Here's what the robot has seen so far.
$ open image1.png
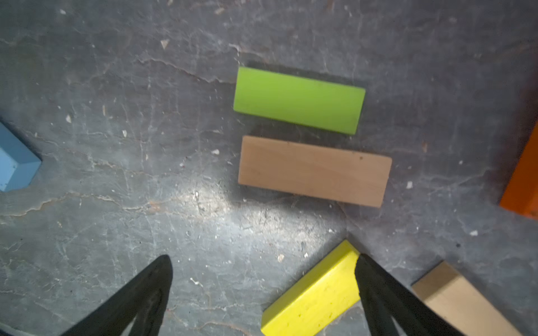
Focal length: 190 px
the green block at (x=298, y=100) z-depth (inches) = 5
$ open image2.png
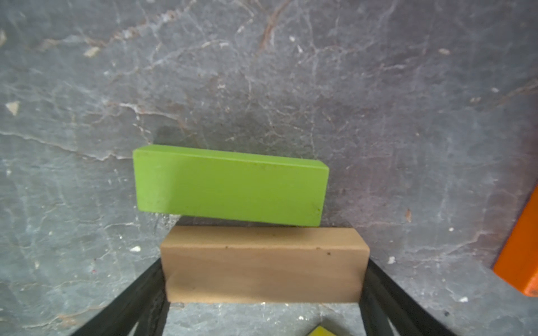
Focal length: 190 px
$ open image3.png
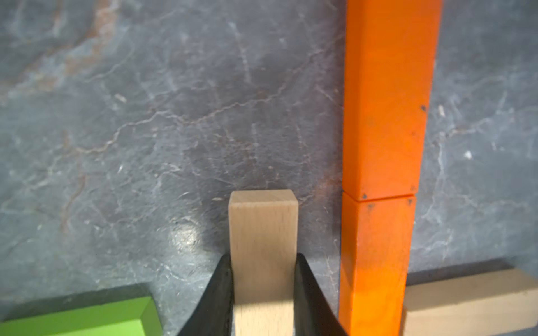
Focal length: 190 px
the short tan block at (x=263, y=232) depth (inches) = 3
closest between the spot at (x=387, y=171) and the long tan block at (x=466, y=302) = spot at (x=387, y=171)
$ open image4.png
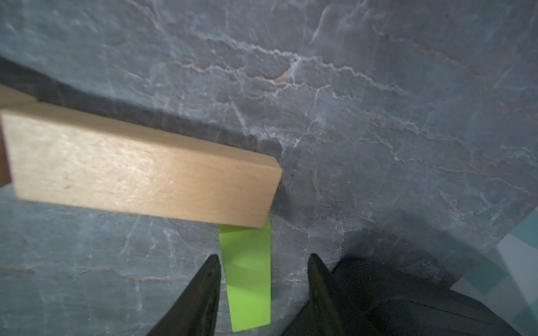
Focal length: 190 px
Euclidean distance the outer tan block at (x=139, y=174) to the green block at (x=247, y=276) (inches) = 3
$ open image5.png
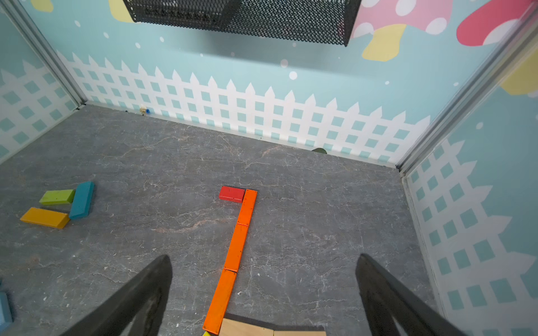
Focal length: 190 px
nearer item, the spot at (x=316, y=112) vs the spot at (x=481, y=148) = spot at (x=481, y=148)
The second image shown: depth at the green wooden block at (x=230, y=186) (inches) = 3
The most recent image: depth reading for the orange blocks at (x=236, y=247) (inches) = 16
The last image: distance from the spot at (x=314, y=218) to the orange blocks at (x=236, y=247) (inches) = 8
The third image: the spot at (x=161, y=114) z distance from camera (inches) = 3
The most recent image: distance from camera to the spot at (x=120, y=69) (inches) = 25
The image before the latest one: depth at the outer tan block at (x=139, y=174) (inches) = 3
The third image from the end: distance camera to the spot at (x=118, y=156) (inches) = 3
